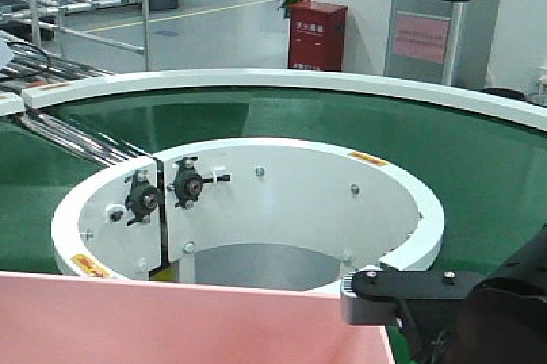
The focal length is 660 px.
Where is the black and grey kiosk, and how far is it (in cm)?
(438, 35), 331.9 cm
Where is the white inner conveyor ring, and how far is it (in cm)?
(267, 210), 140.3 cm
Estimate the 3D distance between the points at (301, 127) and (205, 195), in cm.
33.9
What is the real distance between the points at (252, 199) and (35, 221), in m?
0.47
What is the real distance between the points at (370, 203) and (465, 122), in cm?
53.8
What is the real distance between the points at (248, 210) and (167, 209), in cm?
18.0
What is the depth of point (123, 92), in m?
1.75
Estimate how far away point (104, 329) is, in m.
0.51
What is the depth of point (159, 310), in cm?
49.9
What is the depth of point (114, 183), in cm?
119.3
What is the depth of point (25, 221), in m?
1.13
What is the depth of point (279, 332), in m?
0.52
